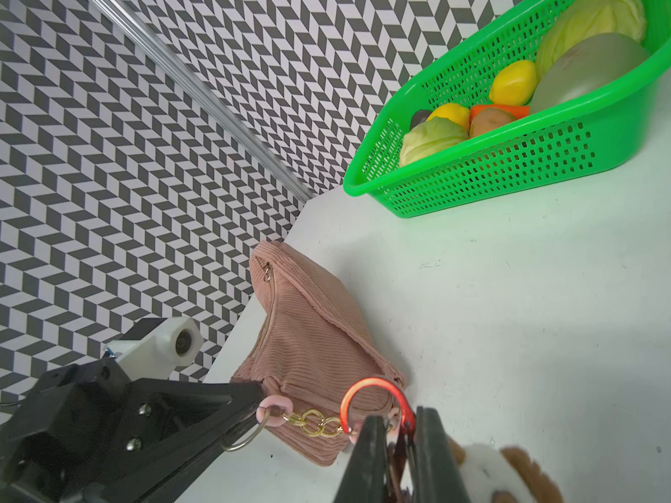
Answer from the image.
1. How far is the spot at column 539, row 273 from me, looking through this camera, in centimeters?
22.1 cm
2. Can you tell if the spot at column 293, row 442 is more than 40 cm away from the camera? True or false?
False
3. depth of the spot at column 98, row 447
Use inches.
6.5 in
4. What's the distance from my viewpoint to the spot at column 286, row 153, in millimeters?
778 mm
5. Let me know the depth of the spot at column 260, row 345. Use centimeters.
24.4 cm
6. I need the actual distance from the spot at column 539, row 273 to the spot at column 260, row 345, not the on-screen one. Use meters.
0.245 m
